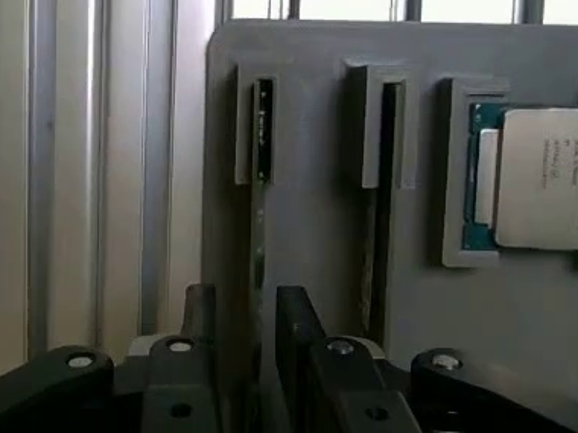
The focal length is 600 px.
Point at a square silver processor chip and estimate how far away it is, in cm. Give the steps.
Position in the image: (562, 155)
Endpoints: (557, 250), (567, 108)
Size in pixels = sqrt((567 - 557)**2 + (250 - 108)**2) = 142 px
True size ~ 4.3 cm
Distance from the camera = focal length * true size / size in pixels = 600 * 4.3 / 142 = 18.2 cm
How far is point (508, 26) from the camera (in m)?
0.19
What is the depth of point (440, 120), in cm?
18.9
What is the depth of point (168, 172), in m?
0.20
